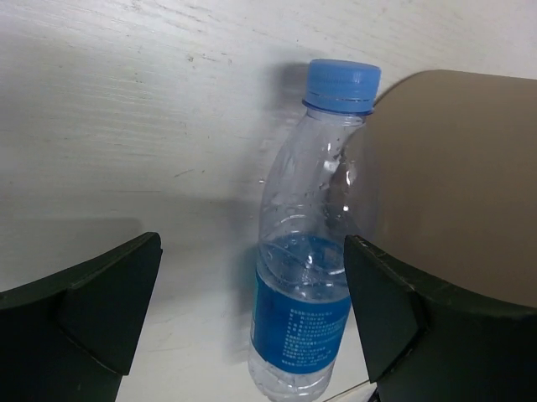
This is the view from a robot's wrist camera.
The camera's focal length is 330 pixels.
Question: I'd like the real length of the cap located at column 341, row 87, please. Reply in plain English.
Answer: Around 3.0 cm long.

Question: Can I get the width of the cap located at column 341, row 87? Reply in plain English.
Answer: Around 2.1 cm, I'd say.

Question: Which sits further from the lens, the cap located at column 341, row 87 or the blue-labelled bottle located at column 320, row 196? Reply in plain English.
Answer: The more distant is the blue-labelled bottle.

